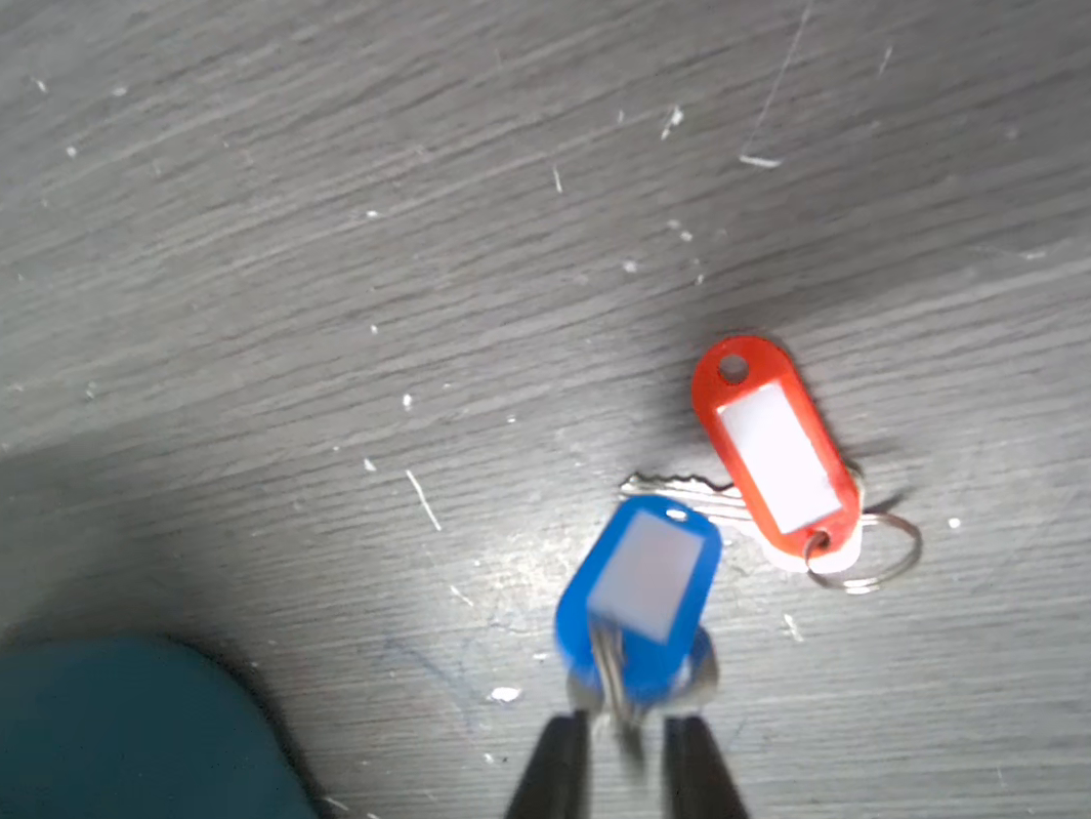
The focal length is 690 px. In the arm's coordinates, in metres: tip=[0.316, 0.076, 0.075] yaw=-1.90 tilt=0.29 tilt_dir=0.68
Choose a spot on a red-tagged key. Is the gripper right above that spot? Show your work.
Red-tagged key: at (747, 391)
Spot straight below the gripper: (664, 695)
Error right in the picture ≈ 0.005 m
Error up in the picture ≈ 0.028 m
Picture right, in the arm's axes = (cos(yaw), sin(yaw)) = (cos(-1.90), sin(-1.90)) = (-0.323, -0.946)
Picture up, in the arm's axes = (-sin(yaw), cos(yaw)) = (0.946, -0.323)
Move = error right × picture right + error up × picture up = 0.005 × (-0.323, -0.946) + 0.028 × (0.946, -0.323) = (0.025, -0.014) m
New position = tip + move = (0.316, 0.076) + (0.025, -0.014) = (0.341, 0.062) m
Distance to move = √(0.025² + (-0.014)²) = 0.029 m
Lined up (within 0.02 m)? 0.029 ≥ 0.02, so no
